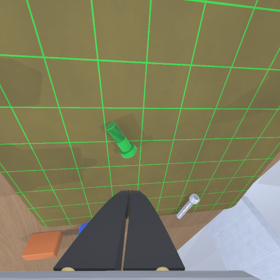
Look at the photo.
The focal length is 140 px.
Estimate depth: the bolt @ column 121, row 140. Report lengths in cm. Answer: 14.3 cm from the camera.
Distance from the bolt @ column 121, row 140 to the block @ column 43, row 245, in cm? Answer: They're about 25.6 cm apart.
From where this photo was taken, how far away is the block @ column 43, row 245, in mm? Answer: The block @ column 43, row 245 sits about 237 mm away.
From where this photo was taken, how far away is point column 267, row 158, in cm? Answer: Estimated at 21.0 cm.
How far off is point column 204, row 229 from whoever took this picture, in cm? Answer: The camera is 196.8 cm from point column 204, row 229.
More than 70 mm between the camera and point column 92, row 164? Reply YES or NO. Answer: YES
